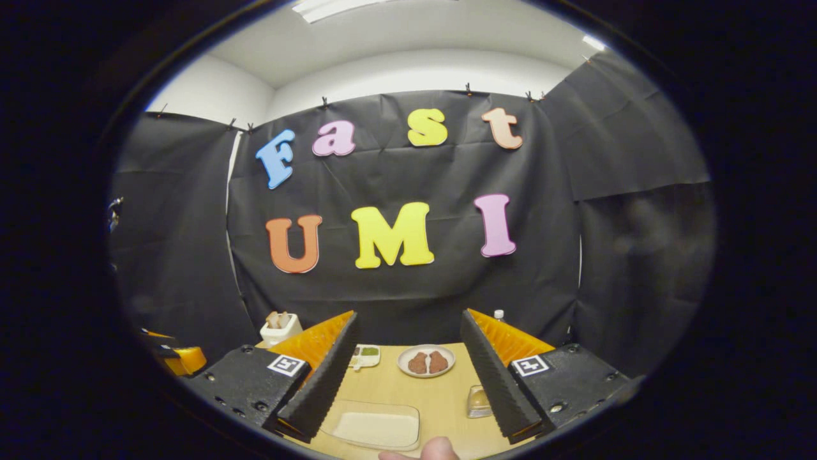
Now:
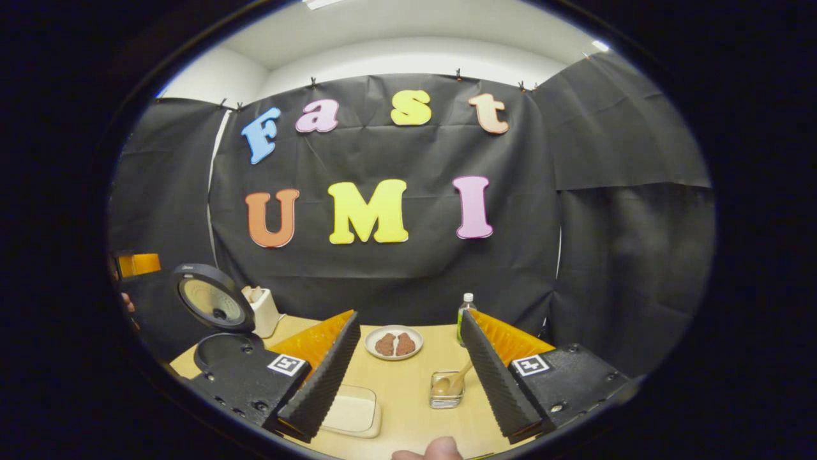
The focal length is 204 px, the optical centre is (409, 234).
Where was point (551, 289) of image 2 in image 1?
[574, 298]
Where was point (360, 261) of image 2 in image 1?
[387, 284]
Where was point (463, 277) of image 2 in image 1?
[489, 294]
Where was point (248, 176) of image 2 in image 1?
[267, 201]
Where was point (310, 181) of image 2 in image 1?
[332, 206]
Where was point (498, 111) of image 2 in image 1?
[511, 125]
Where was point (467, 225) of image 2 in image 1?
[491, 243]
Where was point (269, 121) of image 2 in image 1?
[284, 144]
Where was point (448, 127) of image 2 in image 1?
[465, 146]
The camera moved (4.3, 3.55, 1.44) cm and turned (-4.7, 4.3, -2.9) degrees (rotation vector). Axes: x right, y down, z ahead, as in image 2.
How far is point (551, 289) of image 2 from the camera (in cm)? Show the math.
In image 1: (574, 298)
Lens distortion: too large to triangulate
Depth by eye ≈ 82.5 cm
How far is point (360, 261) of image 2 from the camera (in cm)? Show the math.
In image 1: (387, 284)
Lens distortion: too large to triangulate
Depth by eye ≈ 85.3 cm
